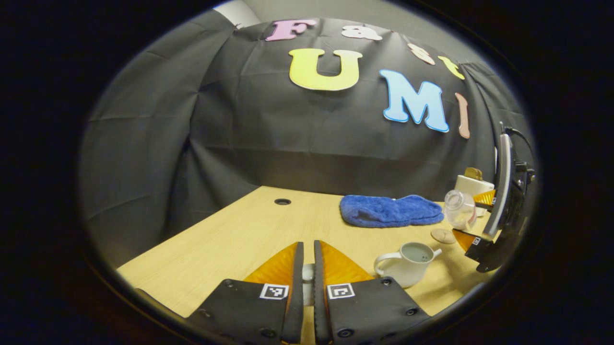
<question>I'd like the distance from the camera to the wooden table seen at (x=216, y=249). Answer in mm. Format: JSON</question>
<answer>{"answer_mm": 218}</answer>
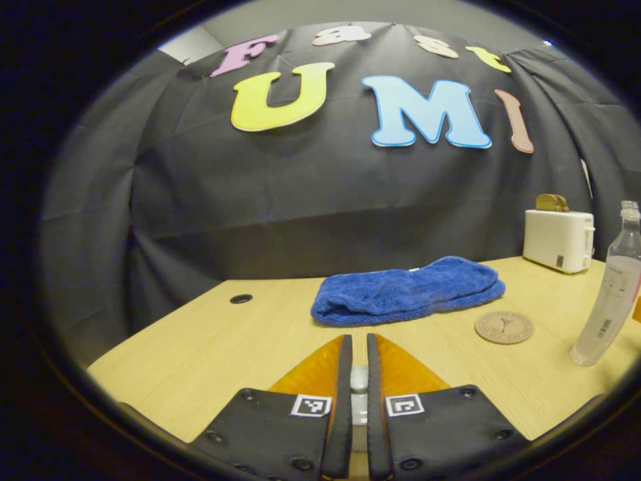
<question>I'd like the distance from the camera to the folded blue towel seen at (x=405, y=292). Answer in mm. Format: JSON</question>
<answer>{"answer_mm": 350}</answer>
